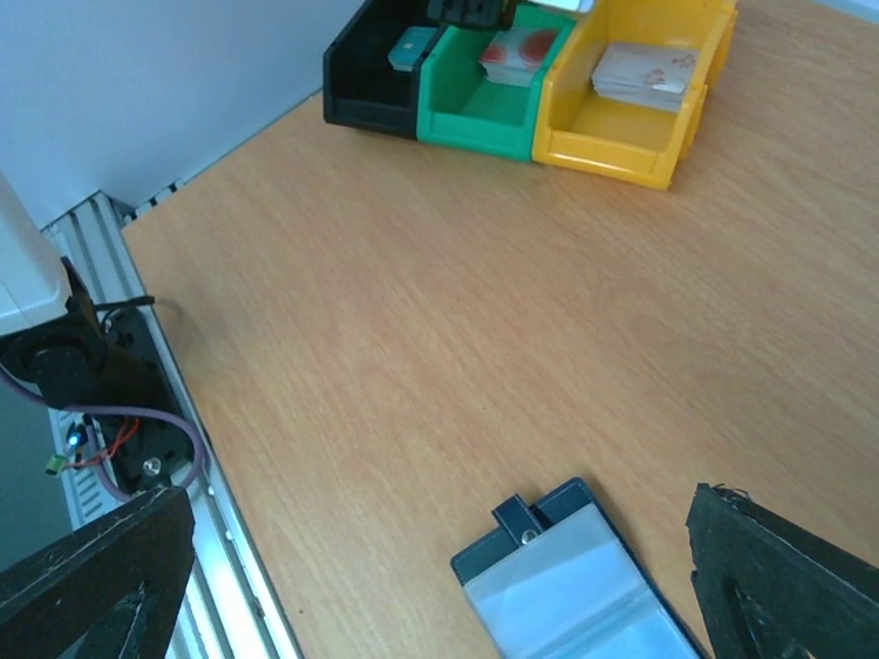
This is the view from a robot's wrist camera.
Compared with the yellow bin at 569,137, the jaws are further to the left in the image.
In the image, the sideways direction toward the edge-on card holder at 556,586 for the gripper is right.
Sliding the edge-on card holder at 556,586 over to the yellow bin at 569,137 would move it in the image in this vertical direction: up.
